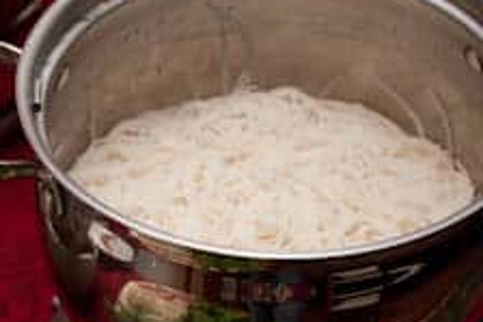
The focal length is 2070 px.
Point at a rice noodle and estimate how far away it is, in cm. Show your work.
Location: (272, 173)
Opposite edges: (74, 165), (471, 182)
Size in pixels = √((471 − 74)² + (182 − 165)²) = 397 px
True size ≈ 21.8 cm
Depth = focal length × true size / size in pixels = 2070 × 21.8 / 397 = 113.7 cm
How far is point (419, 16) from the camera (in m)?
1.12
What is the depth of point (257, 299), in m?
0.97
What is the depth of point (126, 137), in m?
1.18
